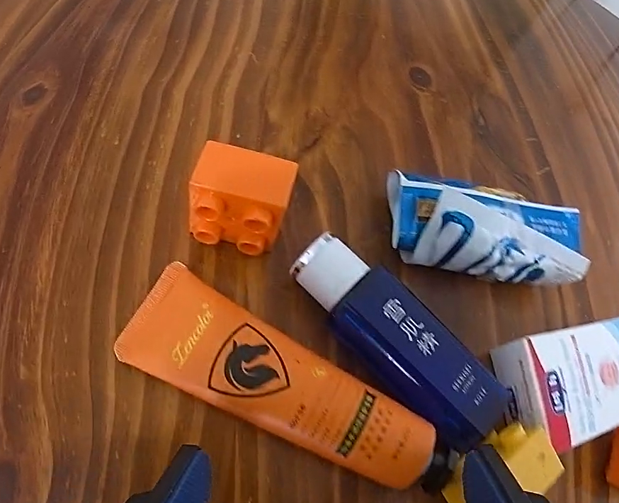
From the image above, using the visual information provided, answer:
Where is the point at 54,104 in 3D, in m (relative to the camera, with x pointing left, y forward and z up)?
(0.102, 0.148, 0.064)

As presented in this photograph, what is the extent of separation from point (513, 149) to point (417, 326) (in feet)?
0.413

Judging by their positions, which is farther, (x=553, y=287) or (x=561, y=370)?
(x=553, y=287)

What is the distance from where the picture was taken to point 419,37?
0.733 feet

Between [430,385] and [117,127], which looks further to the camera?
[117,127]

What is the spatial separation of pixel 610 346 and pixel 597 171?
0.127m

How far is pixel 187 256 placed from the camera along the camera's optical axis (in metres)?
0.132

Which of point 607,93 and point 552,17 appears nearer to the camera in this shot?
point 607,93

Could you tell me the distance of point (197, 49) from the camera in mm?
177

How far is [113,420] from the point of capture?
105mm

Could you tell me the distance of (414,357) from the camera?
0.119 m

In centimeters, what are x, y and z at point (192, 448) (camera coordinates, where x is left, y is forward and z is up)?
(2.9, 9.4, -4.6)

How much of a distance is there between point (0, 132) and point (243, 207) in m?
0.113

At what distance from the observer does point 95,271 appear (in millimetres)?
123

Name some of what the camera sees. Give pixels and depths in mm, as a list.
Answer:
- dark blue tube [405, 340]: 121 mm
- yellow brick [529, 460]: 108 mm
- orange tube [270, 375]: 111 mm

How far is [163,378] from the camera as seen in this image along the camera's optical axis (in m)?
0.109

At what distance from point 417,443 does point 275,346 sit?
0.049 m

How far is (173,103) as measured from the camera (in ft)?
0.522
